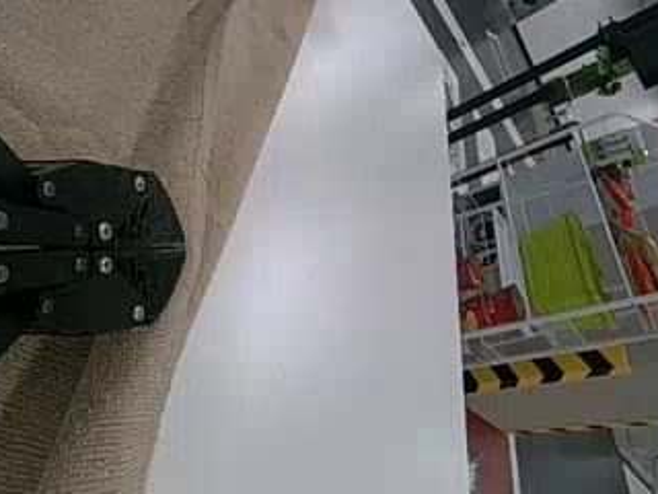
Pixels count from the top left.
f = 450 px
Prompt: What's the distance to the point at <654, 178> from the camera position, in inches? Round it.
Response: It's 76 inches away.

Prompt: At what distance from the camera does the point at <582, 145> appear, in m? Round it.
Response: It's roughly 1.59 meters from the lens.

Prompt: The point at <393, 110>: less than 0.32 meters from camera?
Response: No

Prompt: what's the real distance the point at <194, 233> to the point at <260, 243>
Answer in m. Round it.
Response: My estimate is 0.07 meters.

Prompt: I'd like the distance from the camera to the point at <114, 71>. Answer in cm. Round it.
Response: It's about 24 centimeters away.

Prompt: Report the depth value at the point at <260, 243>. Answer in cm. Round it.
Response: I'd say 29 centimeters.

